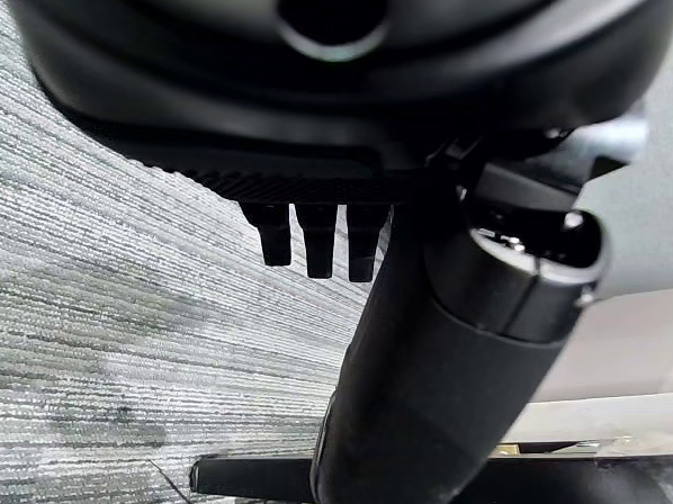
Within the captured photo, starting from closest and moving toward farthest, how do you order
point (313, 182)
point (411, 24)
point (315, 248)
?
point (411, 24)
point (313, 182)
point (315, 248)

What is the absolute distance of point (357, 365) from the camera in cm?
8.6

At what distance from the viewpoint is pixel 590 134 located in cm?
5.6

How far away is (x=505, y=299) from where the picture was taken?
0.194 feet

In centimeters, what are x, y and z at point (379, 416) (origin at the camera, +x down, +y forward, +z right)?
(4.0, 8.2, 1.1)

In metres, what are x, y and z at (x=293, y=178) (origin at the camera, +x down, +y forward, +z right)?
(-0.016, 0.073, -0.009)

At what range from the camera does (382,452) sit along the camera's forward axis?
0.085m

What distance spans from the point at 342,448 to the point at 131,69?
97mm

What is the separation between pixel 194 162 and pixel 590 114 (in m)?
0.067

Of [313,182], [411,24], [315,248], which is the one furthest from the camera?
[315,248]

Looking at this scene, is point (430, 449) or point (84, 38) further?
point (430, 449)

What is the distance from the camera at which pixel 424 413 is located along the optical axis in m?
0.076

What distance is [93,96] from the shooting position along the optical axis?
54 mm

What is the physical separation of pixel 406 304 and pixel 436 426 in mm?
31

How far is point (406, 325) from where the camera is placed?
0.234 feet

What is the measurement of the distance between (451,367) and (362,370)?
0.077 ft

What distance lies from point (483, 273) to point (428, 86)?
1.26 inches

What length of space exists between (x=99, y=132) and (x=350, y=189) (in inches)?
1.80

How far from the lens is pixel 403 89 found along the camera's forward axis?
0.168 feet

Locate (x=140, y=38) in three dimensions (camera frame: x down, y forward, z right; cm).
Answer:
(-2.9, 4.8, -2.7)

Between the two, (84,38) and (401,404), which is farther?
(401,404)

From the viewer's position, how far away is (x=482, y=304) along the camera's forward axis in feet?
0.200

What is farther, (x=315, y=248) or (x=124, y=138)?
(x=315, y=248)
